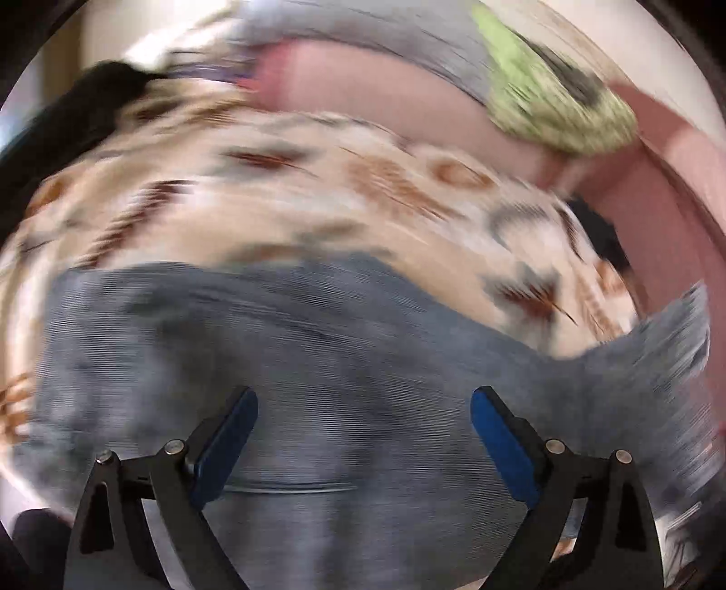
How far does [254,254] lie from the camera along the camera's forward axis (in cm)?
22.2

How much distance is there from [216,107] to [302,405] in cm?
53.4

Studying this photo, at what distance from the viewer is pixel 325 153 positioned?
344 mm

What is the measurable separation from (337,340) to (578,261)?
469mm

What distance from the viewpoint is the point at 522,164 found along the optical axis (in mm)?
510

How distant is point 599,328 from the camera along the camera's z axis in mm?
304

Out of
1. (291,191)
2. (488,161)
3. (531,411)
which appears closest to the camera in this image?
(531,411)

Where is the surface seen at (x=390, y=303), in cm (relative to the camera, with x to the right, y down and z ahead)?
(2.1, -0.6, 20.5)

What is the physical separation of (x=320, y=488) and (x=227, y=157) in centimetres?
37.4

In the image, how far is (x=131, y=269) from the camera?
140 mm

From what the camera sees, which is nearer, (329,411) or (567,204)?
(329,411)

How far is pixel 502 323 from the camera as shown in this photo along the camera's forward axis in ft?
0.83

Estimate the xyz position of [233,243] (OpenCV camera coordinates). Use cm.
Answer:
(-11.3, -6.0, 22.2)

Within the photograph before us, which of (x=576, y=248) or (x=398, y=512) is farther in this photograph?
(x=576, y=248)

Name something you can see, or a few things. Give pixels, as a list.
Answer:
- grey quilt (364, 32)

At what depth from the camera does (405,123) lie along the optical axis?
474mm

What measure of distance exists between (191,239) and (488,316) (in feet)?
0.95

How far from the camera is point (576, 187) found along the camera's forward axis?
0.53m
